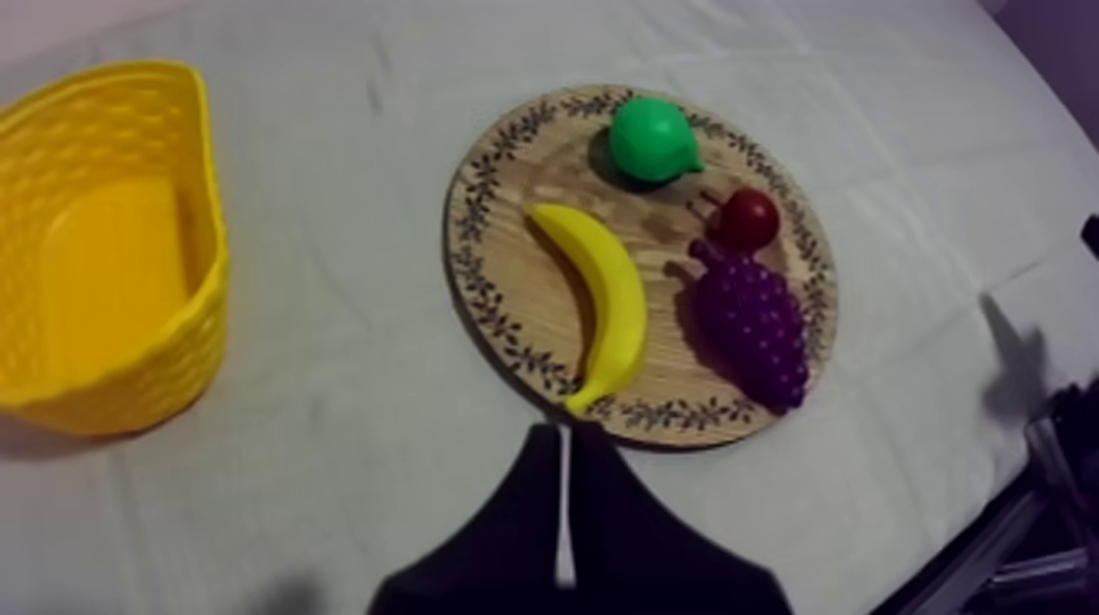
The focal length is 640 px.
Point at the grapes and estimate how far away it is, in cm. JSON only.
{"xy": [751, 319], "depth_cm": 41.9}
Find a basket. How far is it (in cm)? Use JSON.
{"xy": [98, 262], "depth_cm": 37.9}
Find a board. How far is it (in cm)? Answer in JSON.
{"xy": [507, 278], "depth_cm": 44.2}
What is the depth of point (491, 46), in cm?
55.8
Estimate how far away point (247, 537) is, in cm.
33.3
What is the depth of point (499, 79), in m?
0.538
